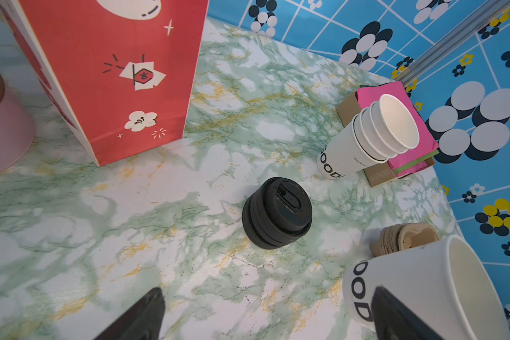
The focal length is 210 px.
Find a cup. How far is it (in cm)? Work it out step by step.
Pixel: (391, 116)
Edges: (379, 99), (410, 149)
Apparent size = √((410 - 379)² + (149 - 99)²) = 59 px
Real size ≈ 8.0 cm
Distance from the camera = focal length · real size / apparent size = 210 · 8.0 / 59 = 28.5 cm
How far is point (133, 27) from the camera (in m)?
0.150
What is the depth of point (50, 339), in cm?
19.9
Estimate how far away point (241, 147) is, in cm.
36.9
